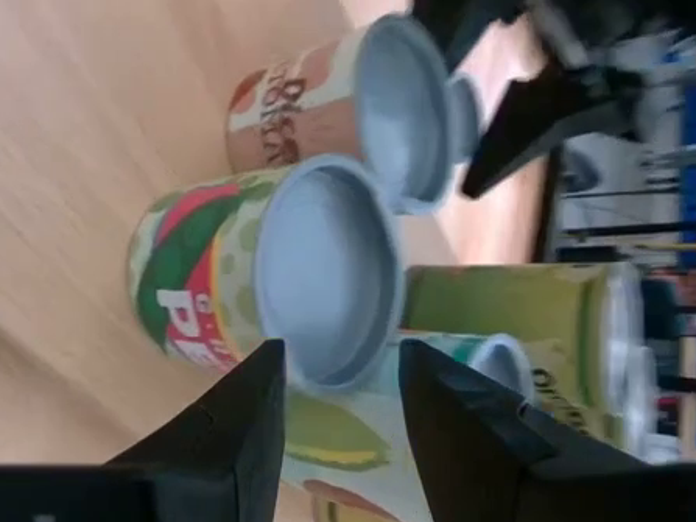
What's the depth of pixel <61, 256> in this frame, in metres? Close to 0.132 metres.
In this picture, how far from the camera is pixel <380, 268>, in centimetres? The camera is 14.6 centimetres from pixel <380, 268>.
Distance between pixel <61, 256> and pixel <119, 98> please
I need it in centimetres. It's about 5.0 centimetres.
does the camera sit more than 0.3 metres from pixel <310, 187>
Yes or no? No
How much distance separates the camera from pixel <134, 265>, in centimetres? Roughly 14.5 centimetres from the viewpoint.
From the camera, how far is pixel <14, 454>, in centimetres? I'd say 15.5 centimetres.
